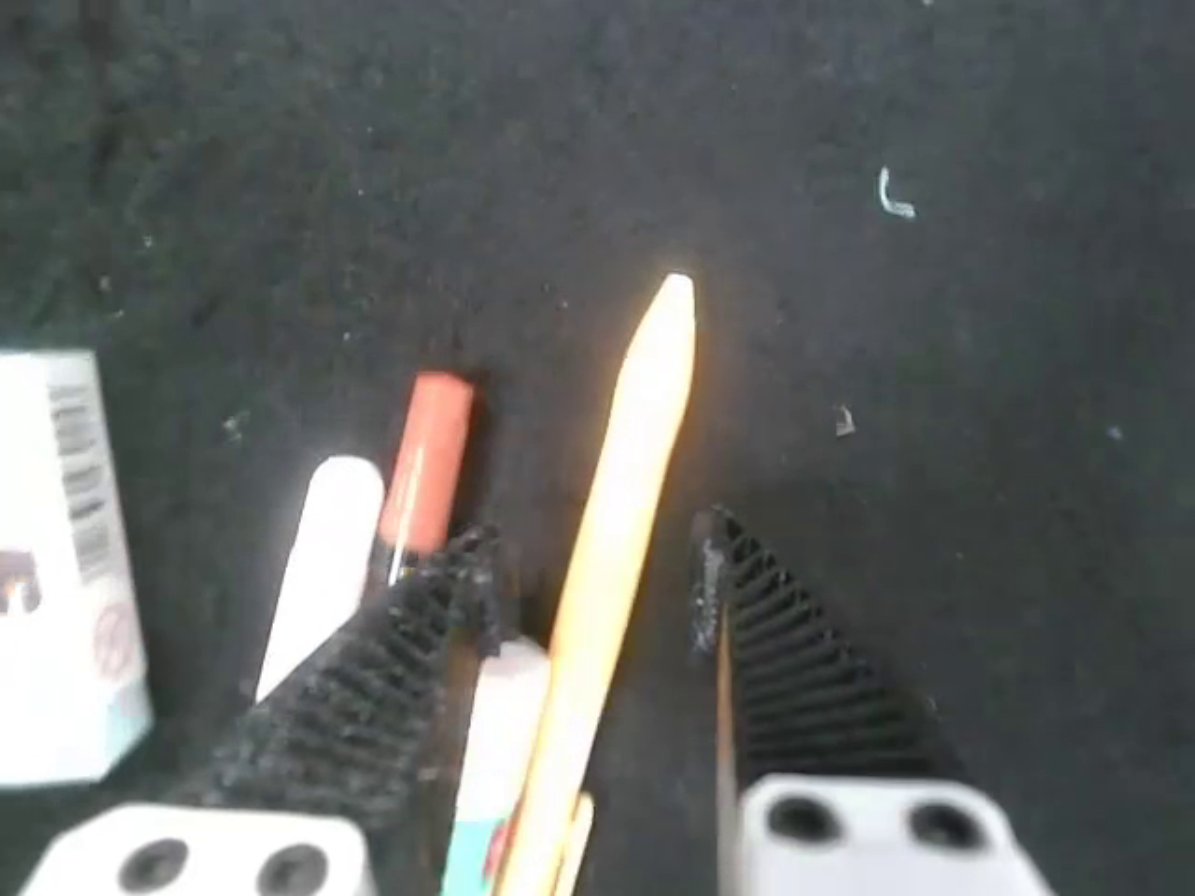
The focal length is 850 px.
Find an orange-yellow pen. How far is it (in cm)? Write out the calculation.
Location: (635, 430)
Endpoints: (567, 580), (636, 596)
Apparent size = √((636 - 567)² + (596 - 580)²) = 71 px
Actual size ≈ 1.1 cm
Distance = focal length · actual size / apparent size = 850 · 1.1 / 71 = 13.2 cm
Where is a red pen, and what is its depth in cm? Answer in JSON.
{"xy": [426, 469], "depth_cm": 12.5}
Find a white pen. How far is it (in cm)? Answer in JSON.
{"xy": [320, 570], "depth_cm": 12.5}
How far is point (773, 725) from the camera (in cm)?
9.1
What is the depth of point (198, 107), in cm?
12.5
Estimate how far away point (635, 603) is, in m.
0.141
